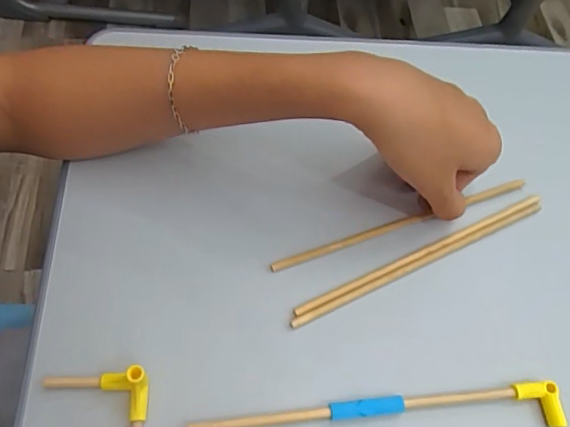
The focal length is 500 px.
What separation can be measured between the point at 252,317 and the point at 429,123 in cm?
14.6

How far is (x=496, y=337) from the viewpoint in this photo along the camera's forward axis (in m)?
0.301

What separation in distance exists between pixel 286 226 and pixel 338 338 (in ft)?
0.257

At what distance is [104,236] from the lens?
305 mm

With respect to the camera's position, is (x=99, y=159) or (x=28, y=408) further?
(x=99, y=159)

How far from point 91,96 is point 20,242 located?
773 mm

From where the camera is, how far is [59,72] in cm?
28.2

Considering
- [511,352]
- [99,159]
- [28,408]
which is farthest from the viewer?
[99,159]

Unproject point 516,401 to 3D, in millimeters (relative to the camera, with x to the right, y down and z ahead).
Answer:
(131, 107, 288)

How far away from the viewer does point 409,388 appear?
28.0 centimetres

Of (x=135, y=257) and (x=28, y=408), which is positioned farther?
(x=135, y=257)

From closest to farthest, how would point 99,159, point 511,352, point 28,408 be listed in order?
1. point 28,408
2. point 511,352
3. point 99,159

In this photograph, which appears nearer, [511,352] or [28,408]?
[28,408]

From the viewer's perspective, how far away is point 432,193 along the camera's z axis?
11.38 inches

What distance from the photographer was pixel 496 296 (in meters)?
0.315

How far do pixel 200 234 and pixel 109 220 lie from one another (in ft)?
0.191

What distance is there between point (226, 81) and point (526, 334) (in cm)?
23.0

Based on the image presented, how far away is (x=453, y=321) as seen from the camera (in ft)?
0.996

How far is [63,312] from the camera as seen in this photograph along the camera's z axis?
28.0cm

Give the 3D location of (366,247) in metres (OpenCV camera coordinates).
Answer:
(0.052, 0.022, 0.320)

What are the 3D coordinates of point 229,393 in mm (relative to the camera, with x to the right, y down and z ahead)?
(-31, 99, 271)

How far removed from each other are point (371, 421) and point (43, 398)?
0.584ft

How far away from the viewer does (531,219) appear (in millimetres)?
346
